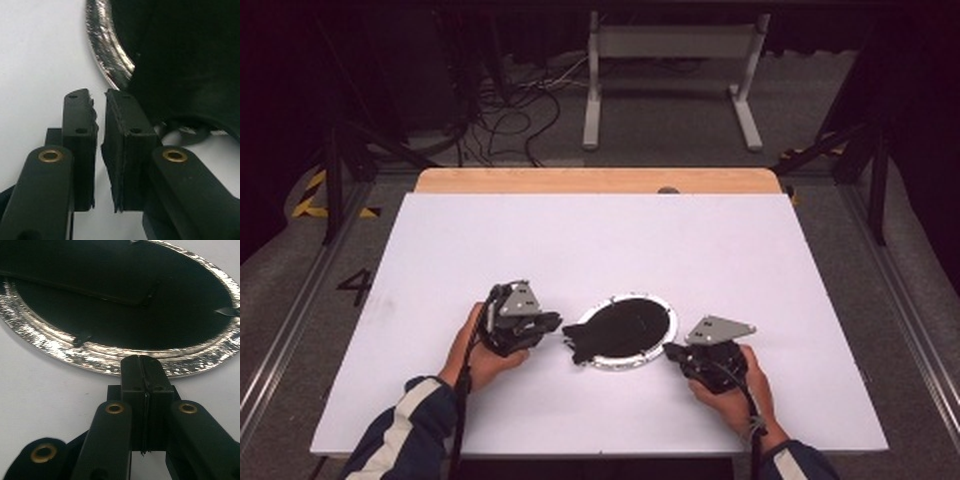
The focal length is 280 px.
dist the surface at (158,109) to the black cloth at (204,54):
0.044 metres.
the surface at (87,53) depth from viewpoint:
0.158 metres.
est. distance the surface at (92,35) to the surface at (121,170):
0.102 metres.
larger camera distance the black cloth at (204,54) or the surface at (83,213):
The black cloth at (204,54).
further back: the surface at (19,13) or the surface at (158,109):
The surface at (19,13).
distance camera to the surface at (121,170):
0.081 metres.
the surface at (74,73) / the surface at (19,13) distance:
0.060 metres.
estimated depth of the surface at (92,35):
0.159 metres.
